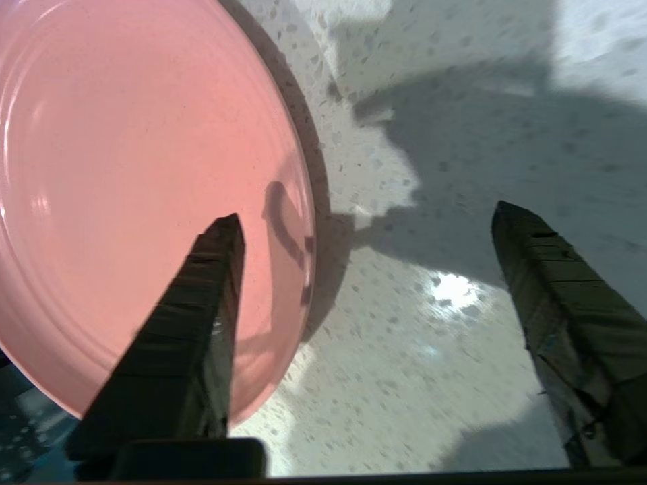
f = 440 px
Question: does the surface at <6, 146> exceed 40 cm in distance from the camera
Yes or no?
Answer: no

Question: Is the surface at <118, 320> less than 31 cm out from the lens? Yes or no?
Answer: yes

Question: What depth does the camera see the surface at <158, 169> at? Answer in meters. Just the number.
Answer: 0.185

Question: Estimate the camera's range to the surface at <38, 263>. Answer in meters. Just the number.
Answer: 0.228

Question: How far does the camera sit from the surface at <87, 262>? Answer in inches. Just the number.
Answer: 8.6

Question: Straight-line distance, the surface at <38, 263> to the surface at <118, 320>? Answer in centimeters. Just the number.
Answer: 5.4

